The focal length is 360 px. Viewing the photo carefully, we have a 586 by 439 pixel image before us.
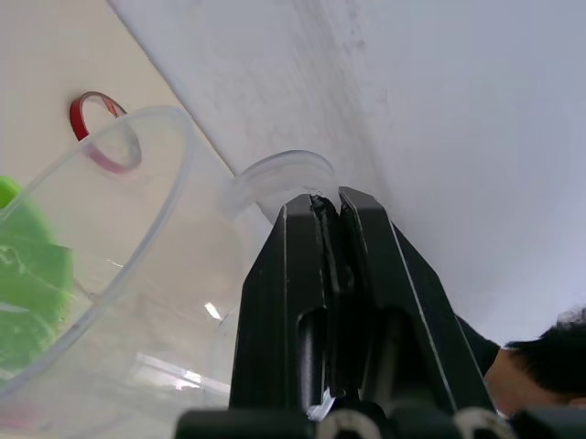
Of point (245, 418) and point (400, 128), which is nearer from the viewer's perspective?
point (245, 418)

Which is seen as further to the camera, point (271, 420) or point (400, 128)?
point (400, 128)

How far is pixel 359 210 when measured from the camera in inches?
2.87

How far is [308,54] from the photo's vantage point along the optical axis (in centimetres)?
55.8

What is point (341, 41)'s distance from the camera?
0.544 meters

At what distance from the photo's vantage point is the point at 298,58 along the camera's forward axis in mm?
562

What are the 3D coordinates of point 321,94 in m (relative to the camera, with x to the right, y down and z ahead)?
(0.047, -0.205, 0.602)

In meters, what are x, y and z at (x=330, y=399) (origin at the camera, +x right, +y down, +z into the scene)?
(0.007, 0.035, 0.069)

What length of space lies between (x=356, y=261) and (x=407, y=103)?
24.07 inches

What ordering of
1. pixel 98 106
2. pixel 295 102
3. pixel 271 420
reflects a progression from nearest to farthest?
pixel 271 420
pixel 98 106
pixel 295 102

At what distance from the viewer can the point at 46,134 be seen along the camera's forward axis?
13.15 inches

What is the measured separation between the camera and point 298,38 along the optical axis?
543 millimetres

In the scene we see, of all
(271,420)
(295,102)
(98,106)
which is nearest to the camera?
(271,420)

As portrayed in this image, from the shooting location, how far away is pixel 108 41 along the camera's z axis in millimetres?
496

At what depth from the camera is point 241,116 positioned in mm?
625

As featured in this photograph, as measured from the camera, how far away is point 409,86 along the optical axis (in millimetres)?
589

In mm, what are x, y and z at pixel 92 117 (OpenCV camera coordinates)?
(-224, -111, 398)

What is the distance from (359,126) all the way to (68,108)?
17.55 inches

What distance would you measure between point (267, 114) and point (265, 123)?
0.060 feet

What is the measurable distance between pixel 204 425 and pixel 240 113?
612 mm

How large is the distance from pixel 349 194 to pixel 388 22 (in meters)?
0.540

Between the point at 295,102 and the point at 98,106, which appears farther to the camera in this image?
the point at 295,102

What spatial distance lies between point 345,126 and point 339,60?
119mm
